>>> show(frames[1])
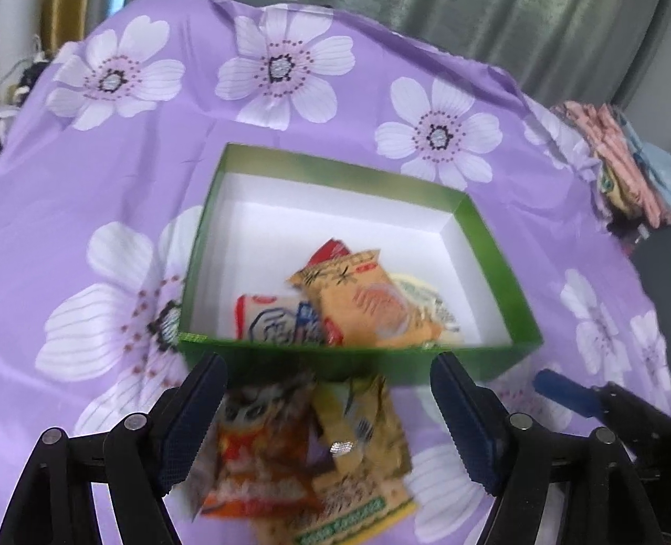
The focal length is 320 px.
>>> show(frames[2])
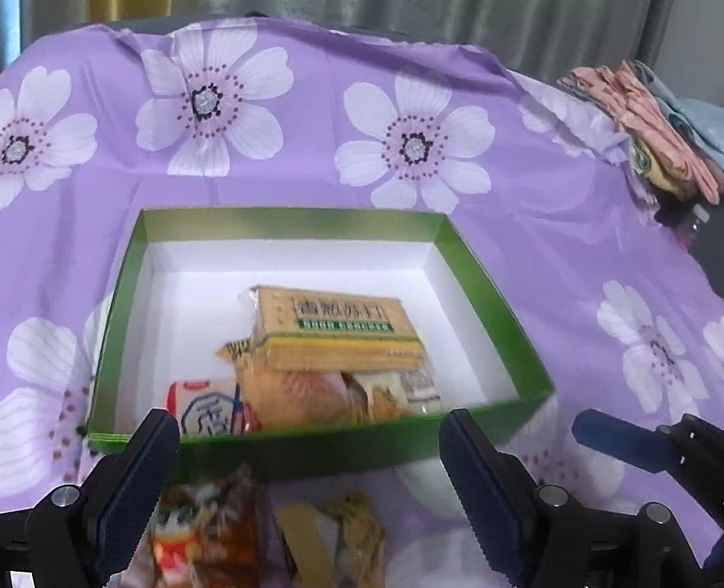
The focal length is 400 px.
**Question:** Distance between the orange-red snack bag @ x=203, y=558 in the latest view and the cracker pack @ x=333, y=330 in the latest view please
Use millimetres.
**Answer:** roughly 144 mm

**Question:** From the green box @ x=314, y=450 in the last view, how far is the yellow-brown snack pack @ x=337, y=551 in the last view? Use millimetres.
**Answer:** Estimated: 55 mm.

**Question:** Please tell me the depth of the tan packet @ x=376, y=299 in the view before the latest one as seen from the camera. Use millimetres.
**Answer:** I'd estimate 219 mm.

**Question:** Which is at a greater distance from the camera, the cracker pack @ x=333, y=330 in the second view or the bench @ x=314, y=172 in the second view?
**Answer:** That's the bench.

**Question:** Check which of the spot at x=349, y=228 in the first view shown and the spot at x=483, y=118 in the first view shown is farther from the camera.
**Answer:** The more distant is the spot at x=483, y=118 in the first view shown.

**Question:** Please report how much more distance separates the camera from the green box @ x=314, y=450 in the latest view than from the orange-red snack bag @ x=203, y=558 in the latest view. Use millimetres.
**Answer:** Approximately 53 mm.

